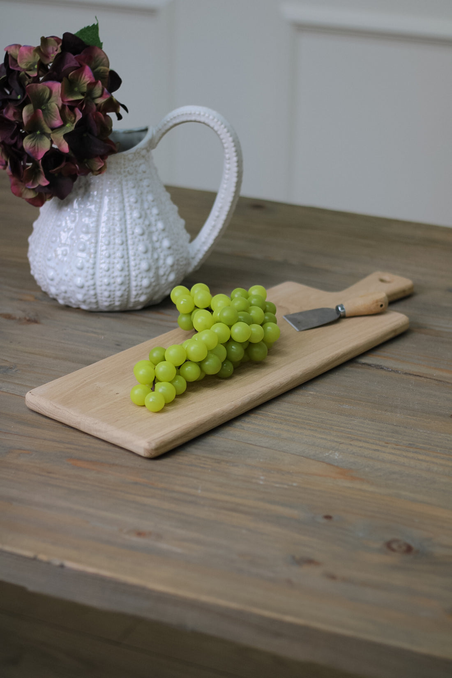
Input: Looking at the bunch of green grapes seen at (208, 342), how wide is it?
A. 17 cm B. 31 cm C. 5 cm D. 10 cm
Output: D. 10 cm
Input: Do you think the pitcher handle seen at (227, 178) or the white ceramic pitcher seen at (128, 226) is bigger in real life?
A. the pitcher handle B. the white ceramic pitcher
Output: B. the white ceramic pitcher
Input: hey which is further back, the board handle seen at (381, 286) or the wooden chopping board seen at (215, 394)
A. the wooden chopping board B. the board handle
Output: B. the board handle
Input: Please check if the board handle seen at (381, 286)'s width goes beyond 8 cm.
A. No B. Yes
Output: A. No
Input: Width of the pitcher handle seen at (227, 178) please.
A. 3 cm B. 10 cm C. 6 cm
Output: B. 10 cm
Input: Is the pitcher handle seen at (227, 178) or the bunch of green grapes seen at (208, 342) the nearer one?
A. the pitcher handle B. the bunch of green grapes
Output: B. the bunch of green grapes
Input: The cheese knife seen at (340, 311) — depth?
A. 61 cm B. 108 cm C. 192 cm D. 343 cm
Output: B. 108 cm
